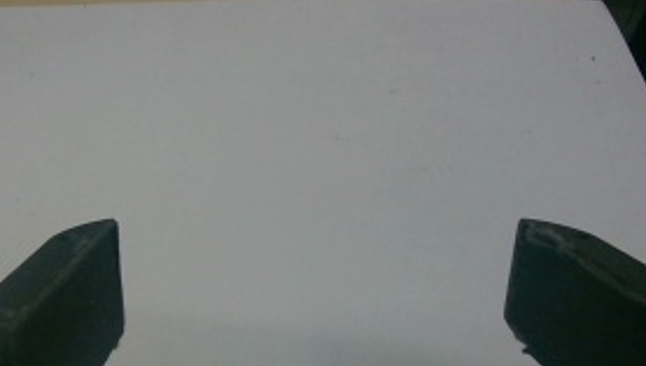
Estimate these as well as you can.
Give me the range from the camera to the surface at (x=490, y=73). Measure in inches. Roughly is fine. 13
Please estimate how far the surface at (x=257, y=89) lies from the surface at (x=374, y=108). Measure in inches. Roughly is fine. 3
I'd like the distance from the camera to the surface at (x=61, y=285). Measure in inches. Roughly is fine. 3
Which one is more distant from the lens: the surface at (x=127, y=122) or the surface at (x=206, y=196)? surface at (x=127, y=122)
